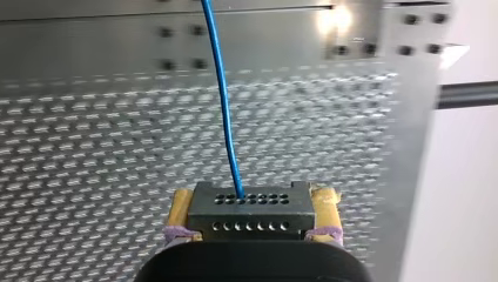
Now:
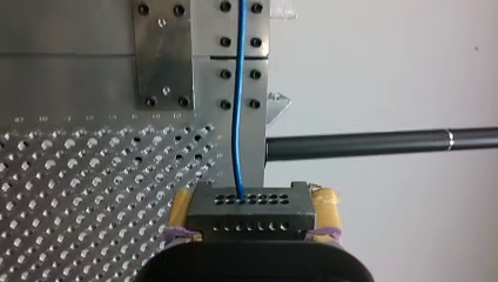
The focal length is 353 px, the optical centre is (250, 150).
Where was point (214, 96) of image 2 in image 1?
[397, 43]
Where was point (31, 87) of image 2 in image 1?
[238, 42]
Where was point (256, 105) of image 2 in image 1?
[435, 50]
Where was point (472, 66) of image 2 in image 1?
out of view
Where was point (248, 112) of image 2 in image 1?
[426, 58]
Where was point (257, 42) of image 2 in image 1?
out of view
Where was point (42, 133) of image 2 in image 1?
[244, 85]
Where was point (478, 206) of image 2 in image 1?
out of view
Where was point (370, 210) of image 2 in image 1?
out of view
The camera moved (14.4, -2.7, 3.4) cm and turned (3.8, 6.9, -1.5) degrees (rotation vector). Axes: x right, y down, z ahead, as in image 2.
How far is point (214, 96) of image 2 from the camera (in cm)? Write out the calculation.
Match in image 1: (397, 43)
Lens distortion: small
Corrected for the turn = (397, 43) rotated by (-3.8, -6.9, 1.5) degrees = (350, 75)
Disparity in x = 350 − 214 = 136 px
Pixels from centre = 350 − 250 = 100 px
Depth = (focal length × move right − pixels from centre × move ahead) ÷ disparity = (353 × 14.4 − 100 × 3.4) ÷ 136 = (5083.2 − 340) ÷ 136 = 4743.2 ÷ 136 = 34.9 cm
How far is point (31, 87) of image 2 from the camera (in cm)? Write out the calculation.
Match in image 1: (238, 42)
Lens distortion: small
Corrected for the turn = (238, 42) rotated by (-3.8, -6.9, 1.5) degrees = (198, 65)
Disparity in x = 198 − 31 = 167 px
Pixels from centre = 198 − 250 = -52 px
Depth = (focal length × move right − pixels from centre × move ahead) ÷ disparity = (353 × 14.4 − (-52) × 3.4) ÷ 167 = (5083.2 − (-176.8)) ÷ 167 = 5260 ÷ 167 = 31.5 cm
